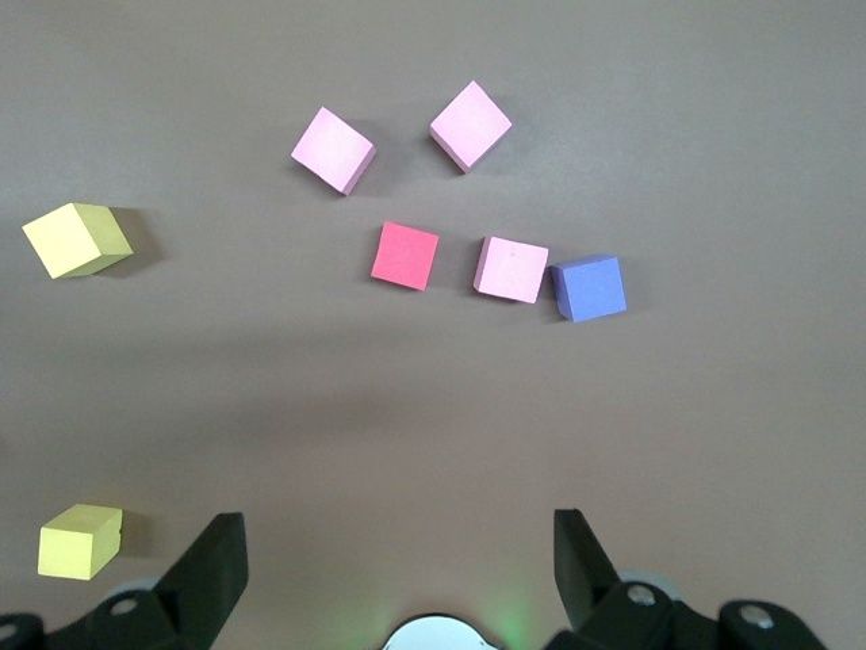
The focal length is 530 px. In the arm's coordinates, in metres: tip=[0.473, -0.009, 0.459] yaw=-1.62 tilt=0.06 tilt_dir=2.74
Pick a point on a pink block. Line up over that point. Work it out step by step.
Pink block: pixel (407, 249)
Going straight down, the gripper lands at: (430, 311)
Error right in the image ~ -0.023 m
Error up in the image ~ 0.074 m
Image right, in the arm's axes = (cos(yaw), sin(yaw)) = (cos(-1.62), sin(-1.62)) = (-0.049, -0.999)
Image up, in the arm's axes = (-sin(yaw), cos(yaw)) = (0.999, -0.049)
Move = error right * image right + error up * image up = -0.023 * (-0.049, -0.999) + 0.074 * (0.999, -0.049) = (0.075, 0.019) m
New position = tip + move = (0.473, -0.009) + (0.075, 0.019) = (0.548, 0.010) m
Length of the move = sqrt(0.075**2 + 0.019**2) = 0.077 m
Already lined up (within 0.02 m)? 0.077 >= 0.02, so no
